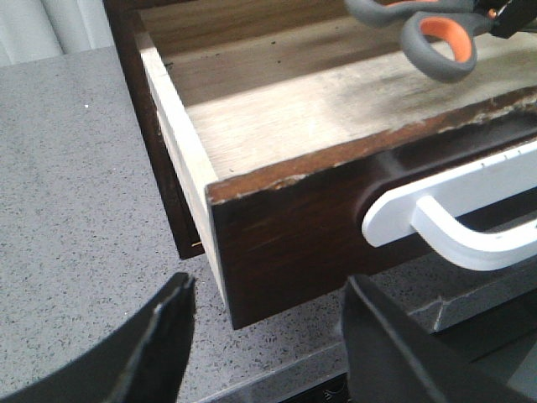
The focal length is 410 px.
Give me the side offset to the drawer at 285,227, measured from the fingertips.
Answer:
Right 0.006 metres
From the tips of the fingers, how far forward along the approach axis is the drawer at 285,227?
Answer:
~0.029 metres
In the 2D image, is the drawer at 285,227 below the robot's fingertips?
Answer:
No
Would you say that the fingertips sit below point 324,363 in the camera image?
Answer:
No
